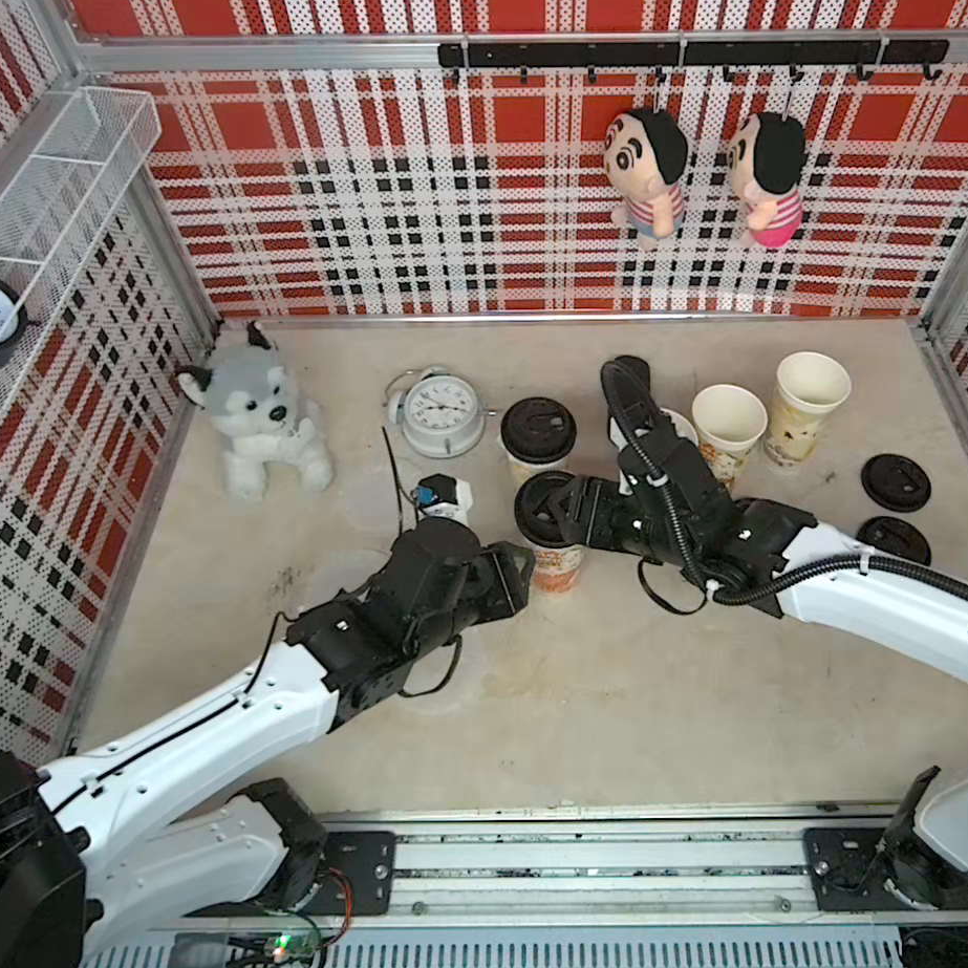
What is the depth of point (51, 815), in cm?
42.2
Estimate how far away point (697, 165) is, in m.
1.074
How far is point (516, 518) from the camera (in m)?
0.818
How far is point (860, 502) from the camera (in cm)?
102.9
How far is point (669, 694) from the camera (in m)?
0.871
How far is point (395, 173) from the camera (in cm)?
107.7
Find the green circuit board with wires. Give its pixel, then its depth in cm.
(266, 966), 72.7 cm
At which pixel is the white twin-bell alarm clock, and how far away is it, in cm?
(436, 413), 107.1 cm
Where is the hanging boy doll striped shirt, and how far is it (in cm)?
(648, 152), 92.6 cm
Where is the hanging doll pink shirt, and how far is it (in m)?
(767, 166), 0.959 m
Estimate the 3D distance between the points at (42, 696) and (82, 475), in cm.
25.4
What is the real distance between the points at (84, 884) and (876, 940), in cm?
68.3
